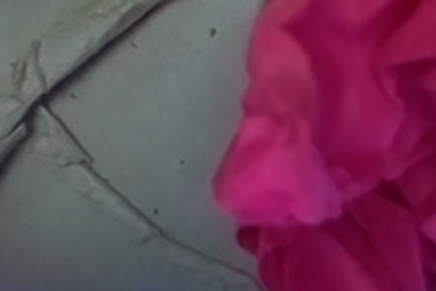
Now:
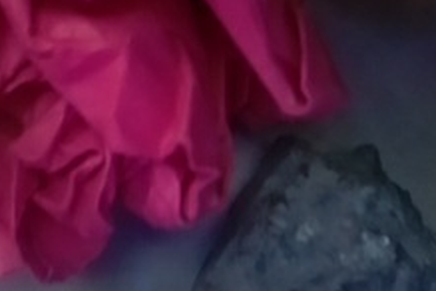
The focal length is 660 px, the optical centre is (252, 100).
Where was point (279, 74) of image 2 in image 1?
out of view
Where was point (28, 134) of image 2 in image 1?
out of view
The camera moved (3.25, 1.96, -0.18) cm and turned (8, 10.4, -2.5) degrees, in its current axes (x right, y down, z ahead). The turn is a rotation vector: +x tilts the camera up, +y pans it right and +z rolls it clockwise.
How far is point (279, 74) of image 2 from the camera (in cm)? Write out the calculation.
Match in image 1: out of view, so can't triangulate
Depth ≈ 6.8 cm
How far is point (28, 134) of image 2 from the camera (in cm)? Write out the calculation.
Match in image 1: out of view, so can't triangulate
Depth ≈ 7.4 cm
